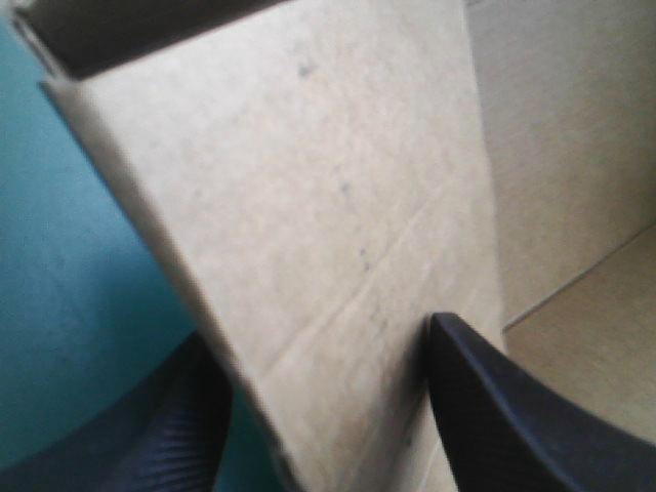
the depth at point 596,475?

0.059 m.

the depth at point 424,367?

0.123 m.

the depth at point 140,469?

0.066 m.

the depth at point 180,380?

0.089 m.

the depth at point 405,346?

0.116 m.

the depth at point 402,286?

0.115 m.

